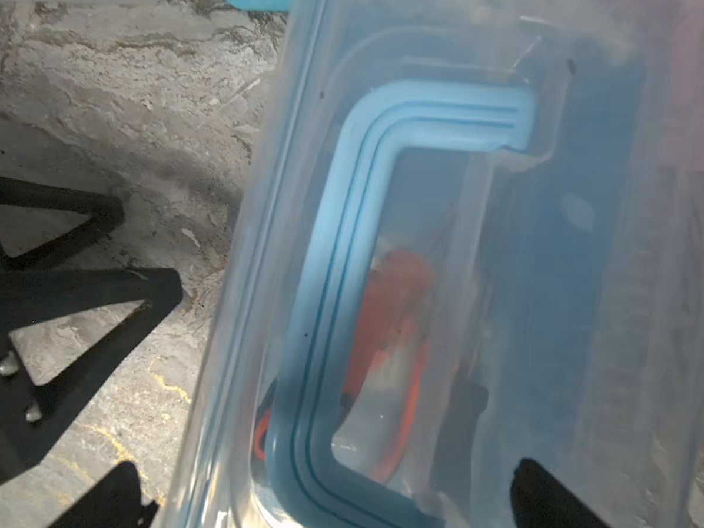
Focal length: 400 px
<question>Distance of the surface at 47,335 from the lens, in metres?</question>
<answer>Roughly 0.227 metres.</answer>
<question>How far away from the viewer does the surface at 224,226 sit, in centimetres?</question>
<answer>23.8 centimetres or so.</answer>
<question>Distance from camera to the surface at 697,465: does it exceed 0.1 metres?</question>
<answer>yes</answer>
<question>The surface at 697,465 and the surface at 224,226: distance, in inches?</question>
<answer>Just about 12.1 inches.</answer>
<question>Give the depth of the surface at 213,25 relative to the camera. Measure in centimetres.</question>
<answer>Maybe 25.0 centimetres.</answer>
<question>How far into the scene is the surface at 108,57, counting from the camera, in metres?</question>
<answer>I'd say 0.245 metres.</answer>
